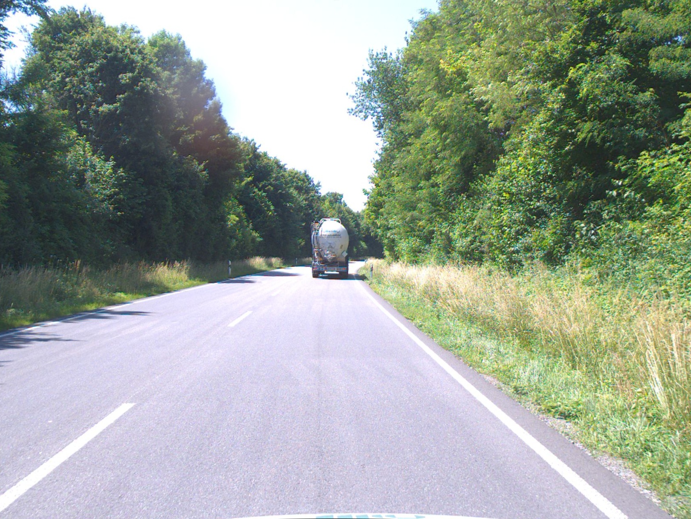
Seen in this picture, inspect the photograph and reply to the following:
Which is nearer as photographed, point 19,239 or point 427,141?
point 19,239

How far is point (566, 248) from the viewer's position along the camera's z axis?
18.3 m

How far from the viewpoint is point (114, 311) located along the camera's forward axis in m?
18.4

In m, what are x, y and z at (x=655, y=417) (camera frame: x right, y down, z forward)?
(2.87, 1.39, 6.51)

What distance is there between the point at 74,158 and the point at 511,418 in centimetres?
3101

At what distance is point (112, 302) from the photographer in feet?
67.9

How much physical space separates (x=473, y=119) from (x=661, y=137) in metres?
11.1

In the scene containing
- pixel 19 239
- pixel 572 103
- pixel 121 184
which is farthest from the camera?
pixel 121 184

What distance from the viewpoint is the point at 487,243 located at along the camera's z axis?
26.2 meters

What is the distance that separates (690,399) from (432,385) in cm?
284

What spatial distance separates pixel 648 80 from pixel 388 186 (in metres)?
40.9

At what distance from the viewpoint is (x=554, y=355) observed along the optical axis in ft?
32.8

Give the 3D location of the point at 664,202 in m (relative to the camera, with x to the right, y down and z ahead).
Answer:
(6.59, -1.12, 14.54)

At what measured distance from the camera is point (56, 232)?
95.8 ft

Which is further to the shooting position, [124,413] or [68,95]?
[68,95]

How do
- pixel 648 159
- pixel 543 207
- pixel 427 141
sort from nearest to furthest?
pixel 648 159 < pixel 543 207 < pixel 427 141

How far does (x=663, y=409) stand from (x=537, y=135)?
487 inches

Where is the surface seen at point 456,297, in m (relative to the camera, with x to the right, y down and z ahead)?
(2.59, 0.84, 16.30)

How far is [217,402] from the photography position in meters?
7.25

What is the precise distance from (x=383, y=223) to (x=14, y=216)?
3742 centimetres

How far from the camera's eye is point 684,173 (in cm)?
1382

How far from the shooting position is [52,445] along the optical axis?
18.2ft

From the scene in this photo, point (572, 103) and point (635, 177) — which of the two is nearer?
point (635, 177)
